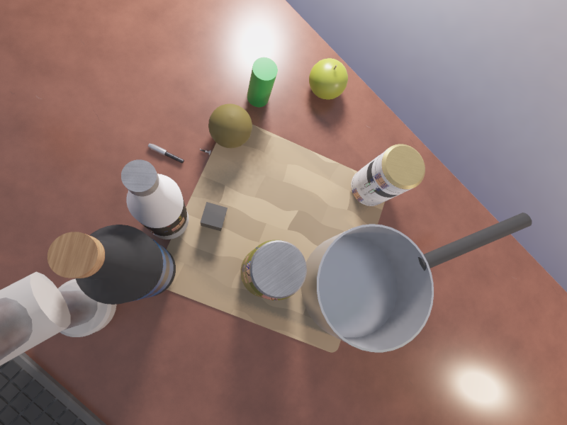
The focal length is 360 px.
Between the can located at x=388, y=175 and the bottle located at x=113, y=263, the object deeper in the scene is the can.
The cylinder located at x=261, y=81 is at a depth of 53.3 cm.
Measured from the camera, the plug located at x=164, y=152 is 55.4 cm away.
In the real scene, the cylinder located at x=261, y=81 and the bottle located at x=113, y=263 are separated by 35.8 cm, point to point.
In camera coordinates, the spot at pixel x=372, y=50 has a depth of 88.5 cm.
